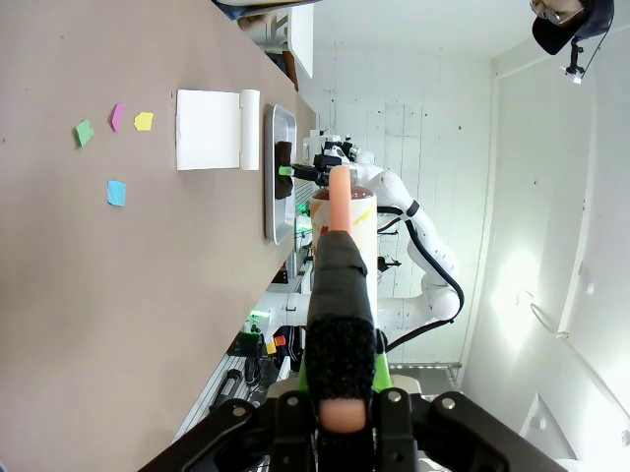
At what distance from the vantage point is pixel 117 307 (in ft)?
1.004

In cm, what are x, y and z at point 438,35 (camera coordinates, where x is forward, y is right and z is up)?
(293.2, 120.1, 199.8)

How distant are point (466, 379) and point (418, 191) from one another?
93.61 inches

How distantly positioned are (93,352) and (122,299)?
66 millimetres

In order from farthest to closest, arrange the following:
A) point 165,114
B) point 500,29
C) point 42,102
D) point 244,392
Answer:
point 500,29
point 244,392
point 165,114
point 42,102

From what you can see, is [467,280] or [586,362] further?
[467,280]

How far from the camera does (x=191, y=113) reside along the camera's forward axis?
0.411 meters

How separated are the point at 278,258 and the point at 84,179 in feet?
2.597

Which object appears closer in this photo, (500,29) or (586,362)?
(586,362)

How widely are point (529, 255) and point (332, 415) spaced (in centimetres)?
316.4

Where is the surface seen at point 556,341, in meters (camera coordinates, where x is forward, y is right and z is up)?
(2.088, 1.737, -0.721)

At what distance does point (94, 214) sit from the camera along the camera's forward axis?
270 mm

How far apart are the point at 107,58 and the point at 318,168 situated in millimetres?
729

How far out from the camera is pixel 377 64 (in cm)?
355.9

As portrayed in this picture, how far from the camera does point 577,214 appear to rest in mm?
1947

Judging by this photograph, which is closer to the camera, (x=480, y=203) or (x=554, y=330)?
(x=554, y=330)

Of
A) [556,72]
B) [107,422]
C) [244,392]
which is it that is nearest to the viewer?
[107,422]

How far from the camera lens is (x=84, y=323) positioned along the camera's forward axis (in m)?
0.256

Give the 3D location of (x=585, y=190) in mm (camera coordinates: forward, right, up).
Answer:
(1844, 1762, 334)

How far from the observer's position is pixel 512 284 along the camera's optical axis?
117.31 inches

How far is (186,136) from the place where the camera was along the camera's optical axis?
1.358ft

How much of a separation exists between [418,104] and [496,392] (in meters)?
3.122

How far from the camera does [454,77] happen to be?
343.7 cm
